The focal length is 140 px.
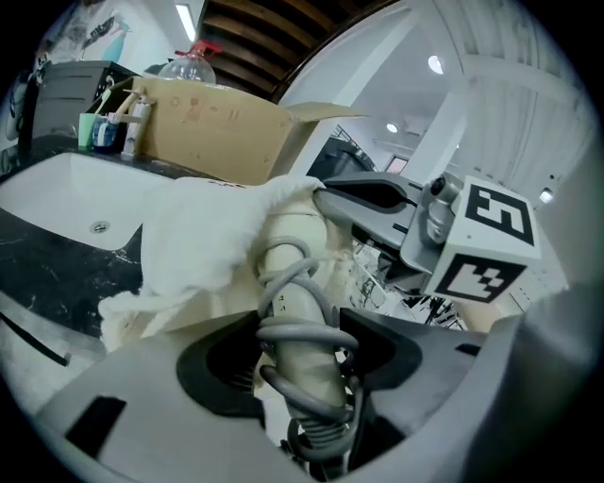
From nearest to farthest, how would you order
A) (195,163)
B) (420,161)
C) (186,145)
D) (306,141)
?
(186,145) < (195,163) < (306,141) < (420,161)

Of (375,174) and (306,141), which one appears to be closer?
(375,174)

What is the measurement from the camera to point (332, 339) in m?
0.065

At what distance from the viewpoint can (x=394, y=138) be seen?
4.643m

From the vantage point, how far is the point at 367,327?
6.4 centimetres

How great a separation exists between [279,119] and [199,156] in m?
0.266

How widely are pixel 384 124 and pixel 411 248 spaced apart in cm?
701.4

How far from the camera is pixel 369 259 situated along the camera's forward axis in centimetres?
96.6

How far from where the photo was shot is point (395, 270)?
0.117 m

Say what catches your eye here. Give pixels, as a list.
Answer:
- white cloth bag (199, 246)
- cream hair dryer (294, 307)
- grey cord (300, 333)

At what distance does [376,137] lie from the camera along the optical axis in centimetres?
461.5

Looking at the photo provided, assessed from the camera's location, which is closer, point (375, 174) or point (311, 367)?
point (311, 367)

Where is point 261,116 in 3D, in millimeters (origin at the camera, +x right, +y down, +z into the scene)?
(-110, -353, 318)

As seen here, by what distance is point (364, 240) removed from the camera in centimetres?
12.5

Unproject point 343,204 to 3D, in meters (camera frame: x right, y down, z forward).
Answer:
(0.039, -0.035, 0.128)

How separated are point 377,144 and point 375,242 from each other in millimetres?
6954

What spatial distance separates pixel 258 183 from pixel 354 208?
1.473ft

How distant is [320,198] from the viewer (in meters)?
0.139
